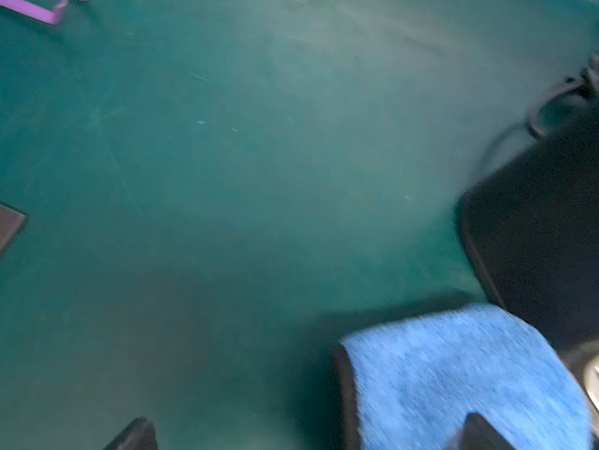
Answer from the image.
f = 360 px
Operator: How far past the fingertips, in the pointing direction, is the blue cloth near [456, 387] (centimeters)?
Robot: I'd say 4.9 centimeters.
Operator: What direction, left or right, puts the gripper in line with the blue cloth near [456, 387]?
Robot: Easy: right.
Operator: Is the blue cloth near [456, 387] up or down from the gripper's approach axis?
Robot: It's down.
